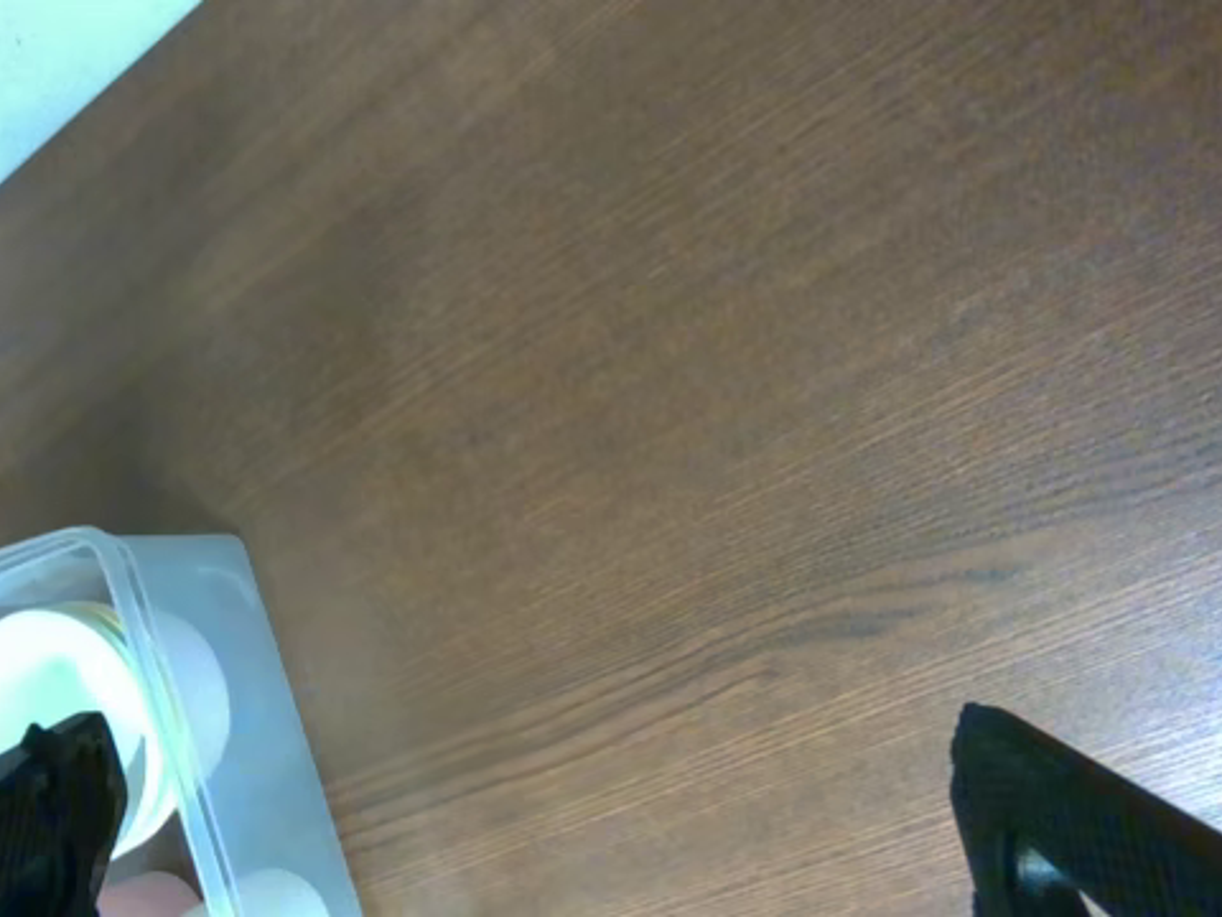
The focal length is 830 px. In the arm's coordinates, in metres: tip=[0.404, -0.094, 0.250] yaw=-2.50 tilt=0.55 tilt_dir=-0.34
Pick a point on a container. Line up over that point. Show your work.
Container: pixel (171, 582)
Spot straight below the gripper: (725, 554)
Offset right in the picture ≈ -0.225 m
Offset up in the picture ≈ -0.014 m
Picture right, in the arm's axes = (cos(yaw), sin(yaw)) = (cos(-2.50), sin(-2.50)) = (-0.801, -0.598)
Picture up, in the arm's axes = (-sin(yaw), cos(yaw)) = (0.598, -0.801)
Move = offset right × picture right + offset up × picture up = -0.225 × (-0.801, -0.598) + (-0.014) × (0.598, -0.801) = (0.172, 0.146) m
Goal = tip + move = (0.404, -0.094) + (0.172, 0.146) = (0.576, 0.052) m
Length of the move = √(0.172² + 0.146²) = 0.226 m
Lined up before moving (within 0.02 m)? 0.226 ≥ 0.02, so no
